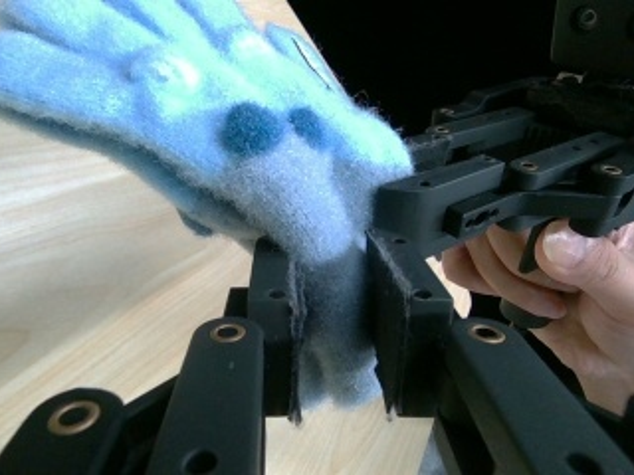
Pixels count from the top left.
> What distance separates the spot at pixel x=149, y=272 from the camera? No need to be exact.
roughly 23cm
> closest to cam between the spot at pixel x=72, y=28 and the spot at pixel x=488, y=218?
the spot at pixel x=72, y=28
> What distance is the spot at pixel x=573, y=18 from the camera at? No need to be exact.
roughly 17cm
> Is the fabric @ x=270, y=169 nearer than 6cm to the camera or not? Yes or no?
no
> If I'm looking through this camera, how far away is the spot at pixel x=270, y=291? No need to be exact.
roughly 7cm
> Estimate how far from the lens the spot at pixel x=605, y=228 is. No need to be exact.
roughly 13cm
